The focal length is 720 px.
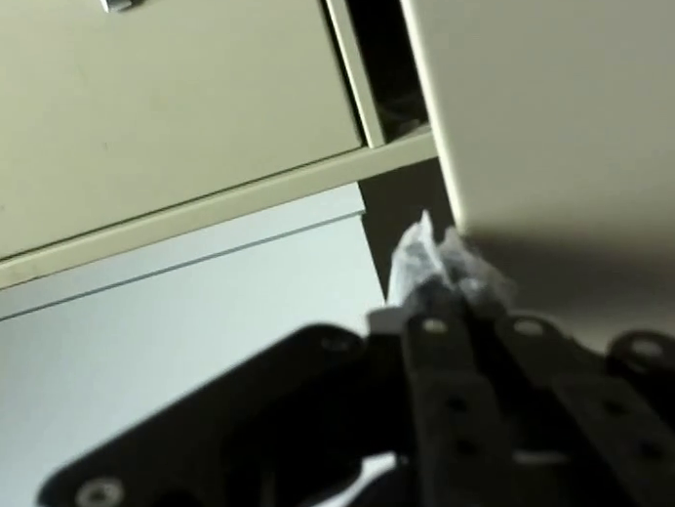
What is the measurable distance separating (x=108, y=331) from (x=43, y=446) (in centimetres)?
18.1

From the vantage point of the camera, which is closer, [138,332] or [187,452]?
[187,452]

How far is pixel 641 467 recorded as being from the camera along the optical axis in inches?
3.48

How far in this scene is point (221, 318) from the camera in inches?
39.68

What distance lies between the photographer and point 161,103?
362 millimetres

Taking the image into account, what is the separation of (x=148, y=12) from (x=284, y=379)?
0.918 ft

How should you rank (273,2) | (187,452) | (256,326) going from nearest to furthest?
1. (187,452)
2. (273,2)
3. (256,326)

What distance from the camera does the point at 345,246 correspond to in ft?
3.315

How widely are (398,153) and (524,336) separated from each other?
267 mm

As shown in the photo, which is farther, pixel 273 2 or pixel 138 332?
pixel 138 332

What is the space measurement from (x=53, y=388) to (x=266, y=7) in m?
0.838

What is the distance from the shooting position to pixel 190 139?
0.373 metres

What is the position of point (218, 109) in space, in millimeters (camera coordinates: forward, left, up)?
(367, 62, 75)

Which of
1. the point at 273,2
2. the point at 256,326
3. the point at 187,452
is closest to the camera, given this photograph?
the point at 187,452

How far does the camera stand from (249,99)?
1.202 feet

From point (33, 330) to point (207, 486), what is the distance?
3.523 ft

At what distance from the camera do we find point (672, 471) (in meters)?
0.087

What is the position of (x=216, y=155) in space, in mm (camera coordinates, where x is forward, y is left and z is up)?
(379, 65, 53)

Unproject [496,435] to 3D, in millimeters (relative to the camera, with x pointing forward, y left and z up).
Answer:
(94, -20, -23)

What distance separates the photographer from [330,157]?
391 millimetres

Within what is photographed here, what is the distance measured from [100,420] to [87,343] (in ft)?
0.386

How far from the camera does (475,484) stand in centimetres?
8.5

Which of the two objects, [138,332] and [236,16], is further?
[138,332]
